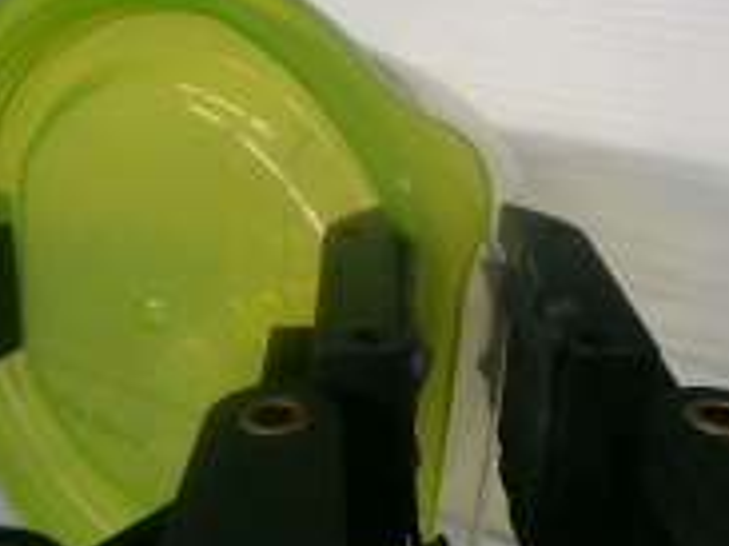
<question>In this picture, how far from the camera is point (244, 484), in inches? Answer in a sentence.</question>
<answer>From the viewpoint of this photo, point (244, 484) is 2.5in away.</answer>
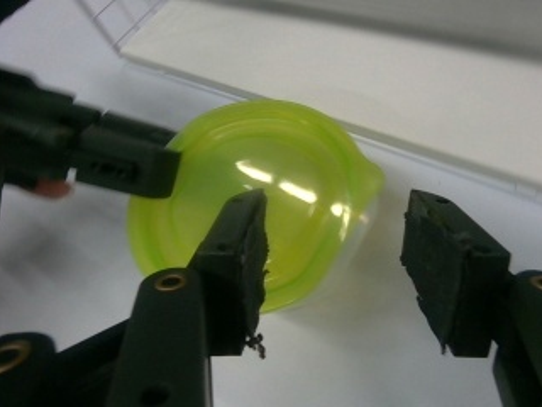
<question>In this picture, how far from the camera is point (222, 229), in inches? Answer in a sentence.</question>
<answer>From the viewpoint of this photo, point (222, 229) is 3.5in away.</answer>
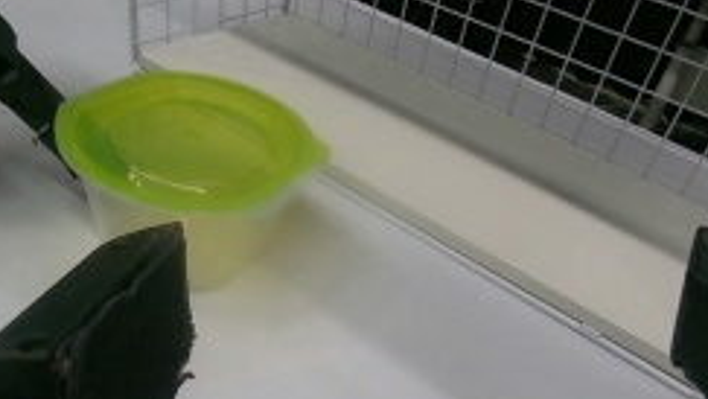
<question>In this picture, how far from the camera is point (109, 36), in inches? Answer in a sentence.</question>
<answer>From the viewpoint of this photo, point (109, 36) is 18.8in away.</answer>
